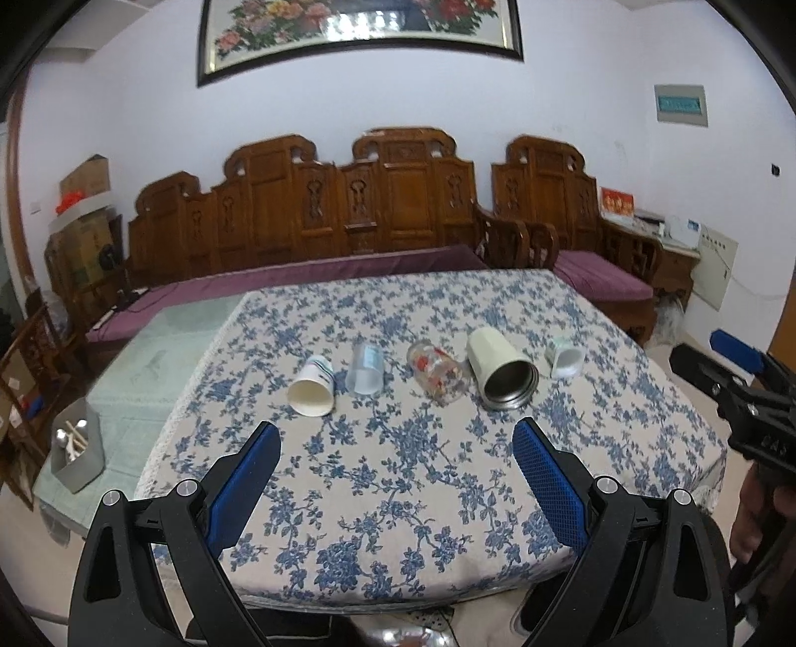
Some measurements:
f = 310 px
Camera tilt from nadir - 60 degrees
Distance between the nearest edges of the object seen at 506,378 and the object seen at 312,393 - 21 cm
